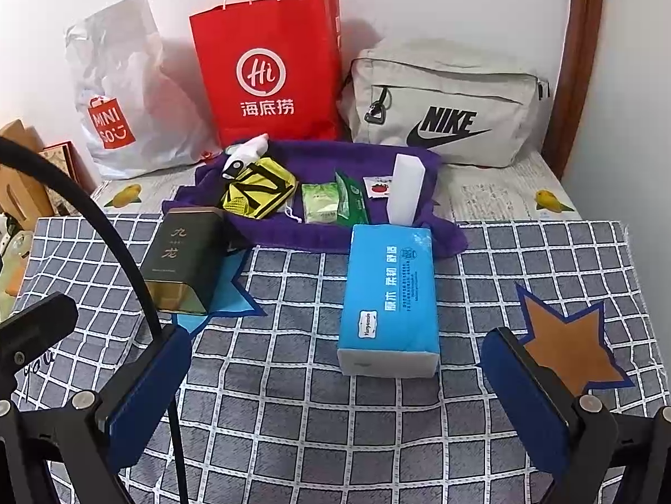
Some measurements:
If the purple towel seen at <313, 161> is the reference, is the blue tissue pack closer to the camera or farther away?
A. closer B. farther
A

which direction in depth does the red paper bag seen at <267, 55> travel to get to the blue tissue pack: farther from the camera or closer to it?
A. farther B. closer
B

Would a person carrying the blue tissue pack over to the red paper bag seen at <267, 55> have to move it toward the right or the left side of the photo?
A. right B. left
B

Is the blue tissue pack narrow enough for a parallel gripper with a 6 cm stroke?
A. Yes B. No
B

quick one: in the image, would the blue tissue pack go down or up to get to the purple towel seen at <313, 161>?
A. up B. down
A

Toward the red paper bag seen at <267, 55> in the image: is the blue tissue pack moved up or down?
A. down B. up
B

